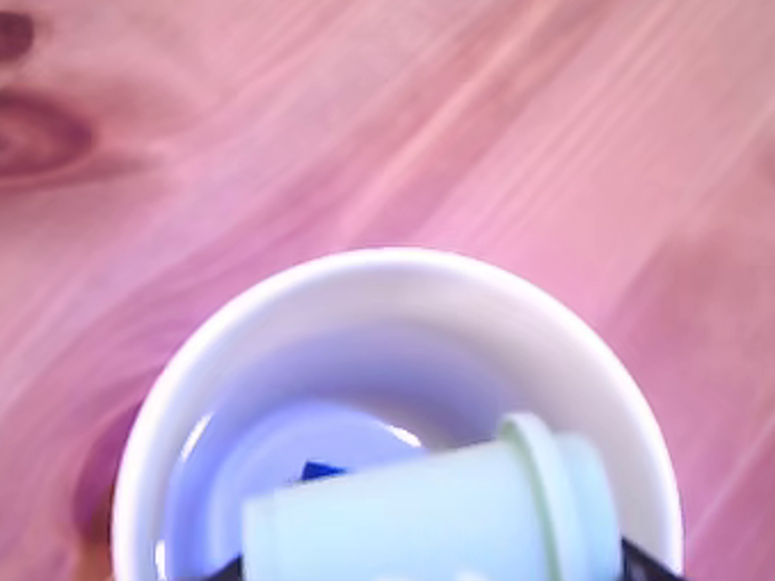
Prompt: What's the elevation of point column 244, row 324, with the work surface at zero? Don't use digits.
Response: eight centimetres

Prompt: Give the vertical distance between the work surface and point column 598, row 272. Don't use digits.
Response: zero centimetres

